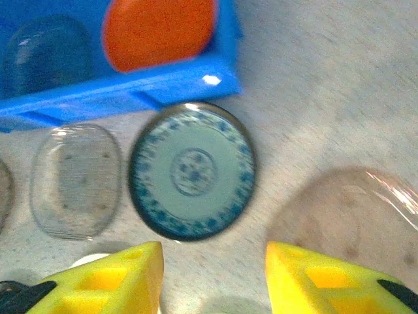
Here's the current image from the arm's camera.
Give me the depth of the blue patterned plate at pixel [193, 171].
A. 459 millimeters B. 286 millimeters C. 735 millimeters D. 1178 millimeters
B
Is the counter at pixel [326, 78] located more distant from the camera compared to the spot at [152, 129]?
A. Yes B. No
B
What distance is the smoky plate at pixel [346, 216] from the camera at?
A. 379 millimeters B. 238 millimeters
B
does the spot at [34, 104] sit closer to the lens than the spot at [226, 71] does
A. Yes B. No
B
